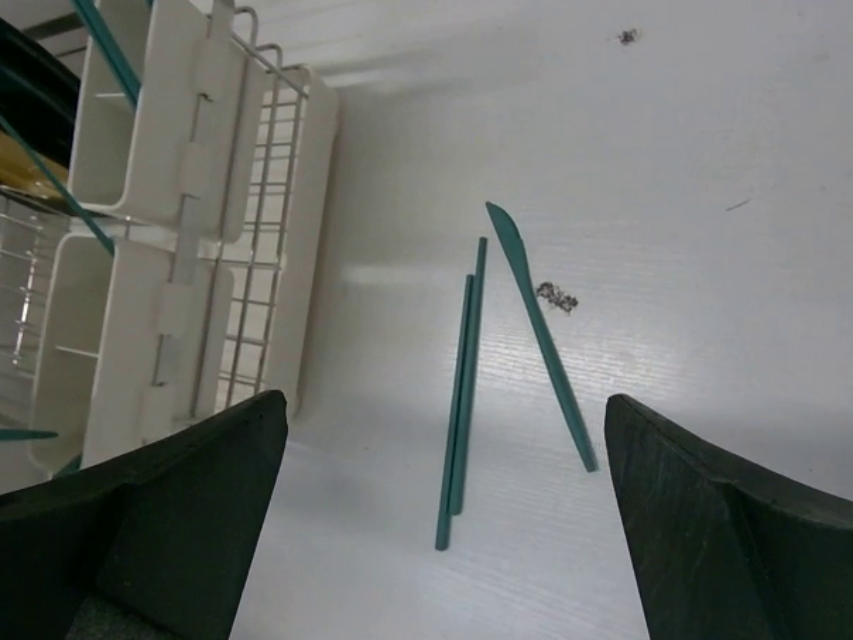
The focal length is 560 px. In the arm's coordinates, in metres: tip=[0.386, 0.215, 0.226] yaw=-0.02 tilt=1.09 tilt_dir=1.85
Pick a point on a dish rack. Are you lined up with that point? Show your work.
Dish rack: pixel (274, 211)
Spot straight below the gripper: (630, 409)
Error right in the picture: about -0.235 m
Error up in the picture: about 0.143 m
Picture right, in the arm's axes = (cos(yaw), sin(yaw)) = (cos(-0.02), sin(-0.02)) = (1.000, -0.020)
Picture up, in the arm's axes = (-sin(yaw), cos(yaw)) = (0.020, 1.000)
Move = error right * picture right + error up * picture up = -0.235 * (1.000, -0.020) + 0.143 * (0.020, 1.000) = (-0.232, 0.148) m
Target = tip + move = (0.386, 0.215) + (-0.232, 0.148) = (0.154, 0.363) m
Length of the move = sqrt((-0.232)^2 + 0.148^2) = 0.275 m
Lined up (within 0.02 m)? 0.275 >= 0.02, so no
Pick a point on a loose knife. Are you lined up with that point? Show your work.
Loose knife: pixel (540, 339)
Spot straight below the gripper: (630, 409)
Error right in the picture: about -0.054 m
Error up in the picture: about 0.044 m
Picture right, in the arm's axes = (cos(yaw), sin(yaw)) = (cos(-0.02), sin(-0.02)) = (1.000, -0.020)
Picture up, in the arm's axes = (-sin(yaw), cos(yaw)) = (0.020, 1.000)
Move = error right * picture right + error up * picture up = -0.054 * (1.000, -0.020) + 0.044 * (0.020, 1.000) = (-0.053, 0.045) m
Target = tip + move = (0.386, 0.215) + (-0.053, 0.045) = (0.333, 0.260) m
Length of the move = sqrt((-0.053)^2 + 0.045^2) = 0.070 m
Lined up (within 0.02 m)? 0.070 >= 0.02, so no
